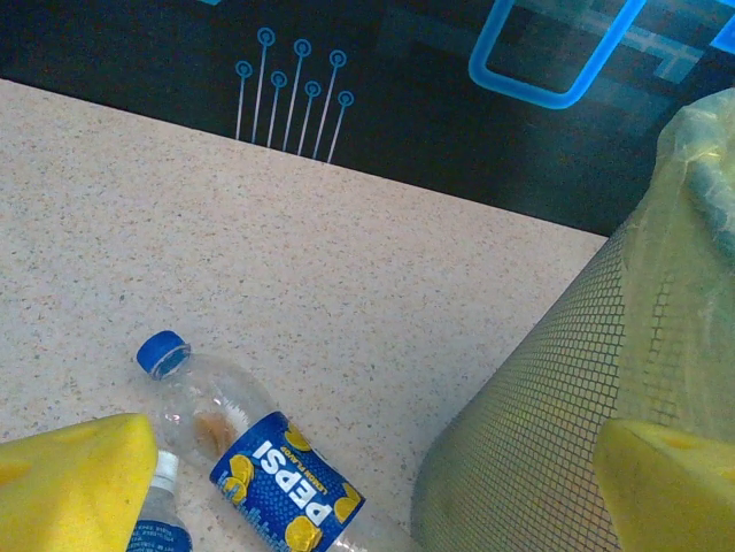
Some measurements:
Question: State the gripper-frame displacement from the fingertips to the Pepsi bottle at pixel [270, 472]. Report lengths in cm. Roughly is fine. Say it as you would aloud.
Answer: Six centimetres left, then fourteen centimetres down, then ten centimetres forward

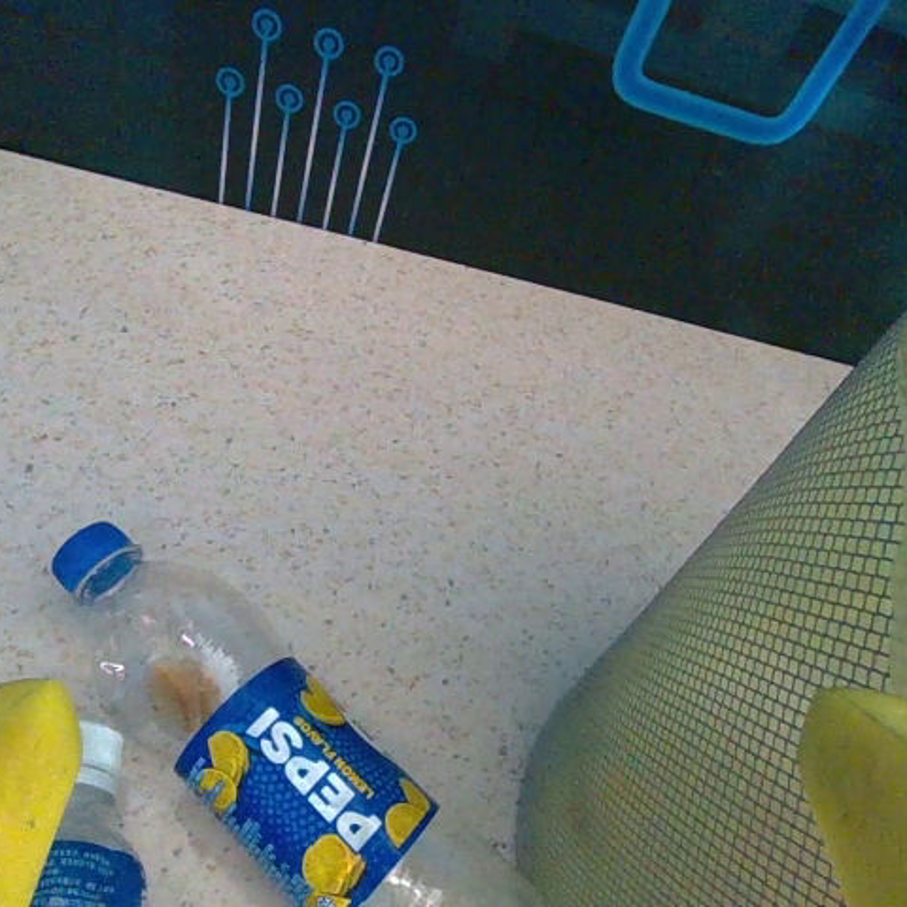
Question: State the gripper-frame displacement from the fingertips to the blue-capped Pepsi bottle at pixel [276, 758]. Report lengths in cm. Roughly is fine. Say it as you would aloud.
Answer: Five centimetres left, then thirteen centimetres down, then ten centimetres forward

